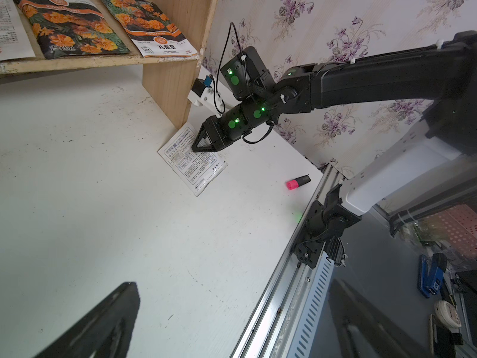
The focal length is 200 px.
Looking through the camera, the orange-flower bag @ (72, 30) is about 284 millimetres away.
To center the orange-flower bag @ (72, 30) on the tool axis, the gripper moves 230 millimetres left and 133 millimetres up.
